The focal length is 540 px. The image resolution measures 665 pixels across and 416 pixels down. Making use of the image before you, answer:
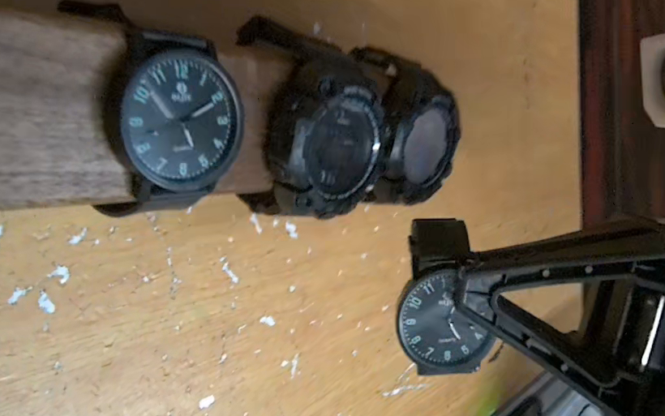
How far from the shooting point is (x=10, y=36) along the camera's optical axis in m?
0.157

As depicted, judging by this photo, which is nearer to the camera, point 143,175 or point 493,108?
point 143,175

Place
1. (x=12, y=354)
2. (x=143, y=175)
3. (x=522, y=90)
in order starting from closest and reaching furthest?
(x=143, y=175), (x=12, y=354), (x=522, y=90)

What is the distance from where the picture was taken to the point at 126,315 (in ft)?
0.872

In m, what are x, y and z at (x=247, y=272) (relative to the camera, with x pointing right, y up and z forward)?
(-0.042, -0.033, 0.310)

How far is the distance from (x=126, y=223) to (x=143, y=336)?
49 mm

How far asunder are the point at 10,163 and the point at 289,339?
7.69 inches

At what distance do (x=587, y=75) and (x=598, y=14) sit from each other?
0.071m

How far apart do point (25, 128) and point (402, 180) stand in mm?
142

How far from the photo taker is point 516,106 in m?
0.527

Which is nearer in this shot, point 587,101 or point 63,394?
point 63,394

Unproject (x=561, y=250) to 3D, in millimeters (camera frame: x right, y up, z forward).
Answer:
(86, -15, 189)

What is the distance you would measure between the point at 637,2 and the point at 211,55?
2.053 ft

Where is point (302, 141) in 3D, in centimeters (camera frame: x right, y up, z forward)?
(-0.8, 2.2, 20.4)

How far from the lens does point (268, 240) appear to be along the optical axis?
31.8 cm

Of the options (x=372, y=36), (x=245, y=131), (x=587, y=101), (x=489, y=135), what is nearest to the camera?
(x=245, y=131)

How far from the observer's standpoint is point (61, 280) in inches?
9.79

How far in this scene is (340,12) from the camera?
0.356 metres

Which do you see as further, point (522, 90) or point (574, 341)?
point (522, 90)

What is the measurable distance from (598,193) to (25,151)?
0.667 metres

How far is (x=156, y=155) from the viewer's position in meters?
0.178

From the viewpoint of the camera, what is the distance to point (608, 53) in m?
0.646

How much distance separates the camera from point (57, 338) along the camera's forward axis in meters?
0.247
